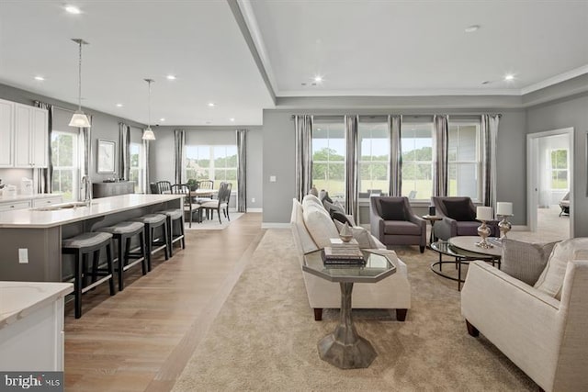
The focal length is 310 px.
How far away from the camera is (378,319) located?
2.59 metres

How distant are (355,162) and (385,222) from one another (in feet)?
7.83

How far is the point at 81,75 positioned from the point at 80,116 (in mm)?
1438

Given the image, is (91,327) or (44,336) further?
(91,327)

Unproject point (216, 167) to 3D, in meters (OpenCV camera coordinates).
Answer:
(-2.50, -0.92, 9.99)

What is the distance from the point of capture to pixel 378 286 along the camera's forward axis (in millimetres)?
2512

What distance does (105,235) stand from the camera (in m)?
3.02

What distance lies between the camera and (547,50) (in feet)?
14.3

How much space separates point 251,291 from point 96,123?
662 centimetres

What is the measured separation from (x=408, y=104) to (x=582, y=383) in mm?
5766

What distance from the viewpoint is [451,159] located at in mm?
7055

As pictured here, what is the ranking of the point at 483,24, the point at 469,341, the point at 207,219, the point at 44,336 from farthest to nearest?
the point at 207,219, the point at 483,24, the point at 469,341, the point at 44,336

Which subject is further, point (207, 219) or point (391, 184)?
point (207, 219)

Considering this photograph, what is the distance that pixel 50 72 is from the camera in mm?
4504

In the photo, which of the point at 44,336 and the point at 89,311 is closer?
the point at 44,336

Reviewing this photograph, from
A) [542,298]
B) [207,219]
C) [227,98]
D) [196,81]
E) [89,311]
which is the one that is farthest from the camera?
[207,219]

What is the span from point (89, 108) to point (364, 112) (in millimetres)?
6248

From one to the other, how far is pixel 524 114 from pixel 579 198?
85.7 inches

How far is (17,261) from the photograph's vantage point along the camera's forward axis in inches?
97.1

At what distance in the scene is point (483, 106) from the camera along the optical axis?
6500 millimetres

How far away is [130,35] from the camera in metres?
3.26

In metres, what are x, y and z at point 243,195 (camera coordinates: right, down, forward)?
(-1.59, -0.03, 9.71)

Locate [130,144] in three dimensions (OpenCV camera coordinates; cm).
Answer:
(-473, -149, 900)
